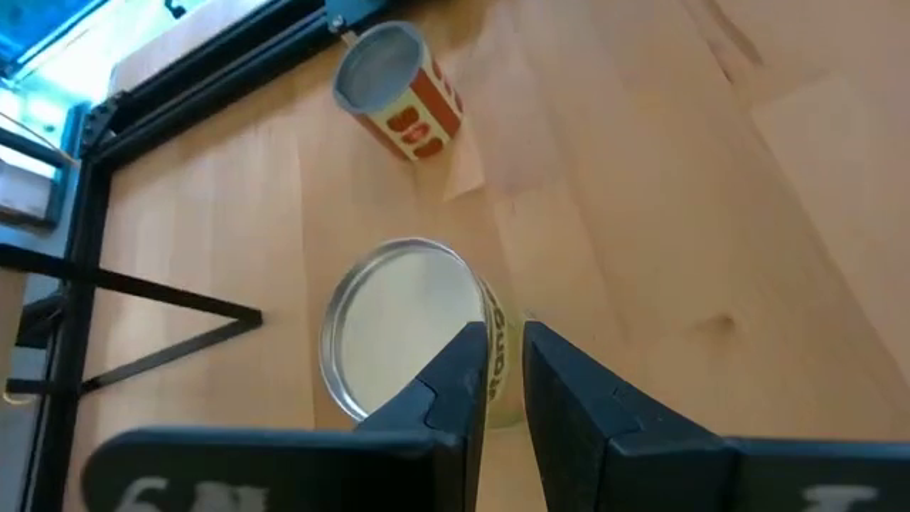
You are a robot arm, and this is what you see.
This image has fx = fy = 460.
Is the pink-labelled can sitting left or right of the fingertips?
left

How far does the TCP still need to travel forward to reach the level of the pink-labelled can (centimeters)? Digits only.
19.2

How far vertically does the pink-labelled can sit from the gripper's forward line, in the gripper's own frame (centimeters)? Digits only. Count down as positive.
-5.7

